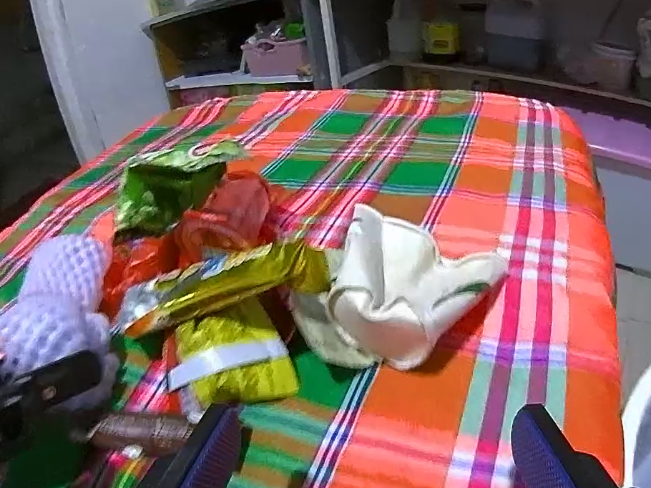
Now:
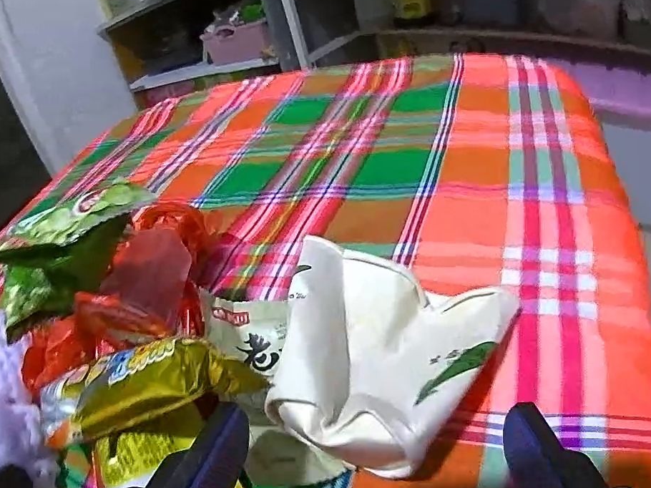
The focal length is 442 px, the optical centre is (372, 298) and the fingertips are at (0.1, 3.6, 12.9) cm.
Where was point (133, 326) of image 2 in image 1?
[227, 242]
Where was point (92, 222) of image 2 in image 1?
[210, 161]
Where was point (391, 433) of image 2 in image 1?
[418, 316]
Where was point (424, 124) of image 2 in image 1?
[446, 144]
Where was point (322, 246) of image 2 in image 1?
[368, 211]
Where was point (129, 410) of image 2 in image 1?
[219, 294]
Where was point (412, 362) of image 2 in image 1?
[428, 291]
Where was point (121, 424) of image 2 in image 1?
[208, 307]
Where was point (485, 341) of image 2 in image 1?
[482, 281]
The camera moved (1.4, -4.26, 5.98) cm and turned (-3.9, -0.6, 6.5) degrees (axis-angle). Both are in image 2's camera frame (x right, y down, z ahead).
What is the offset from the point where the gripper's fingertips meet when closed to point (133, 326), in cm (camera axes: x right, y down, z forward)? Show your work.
Match in image 1: (227, 242)
Lens distortion: noticeable, but triangulation still works here
Without the rotation = (227, 242) rotated by (3.9, 0.6, -6.5) degrees = (224, 228)
Parallax in y = 228 - 326 = -98 px
Pixels from centre = 228 - 298 = -70 px
Depth = (focal length * move down - pixels from centre * move ahead) / parallax = (442 * (-4.26) - (-70) * 5.98) / (-98) = (-1882.92 - (-418.6)) / (-98) = -1464.32 / (-98) = 14.9 cm
Right of the camera ~ -9.0 cm
Down from the camera ~ 1.0 cm
From the fingertips = (right, down, depth) - fingertips = (-9.0, 1.0, 14.9) - (0.1, 3.6, 12.9) = (-9.1, -2.6, 2.0) cm
Between the fingers? no
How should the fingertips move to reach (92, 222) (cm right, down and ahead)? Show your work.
Match in image 1: (210, 161)
Lens distortion: too large to triangulate
Depth by eye ~ 12.9 cm
Right of the camera ~ -9.7 cm
Down from the camera ~ -2.7 cm
From the fingertips = (right, down, depth) - fingertips = (-9.7, -2.7, 12.9) - (0.1, 3.6, 12.9) = (-9.8, -6.3, 0.0) cm
Between the fingers? no
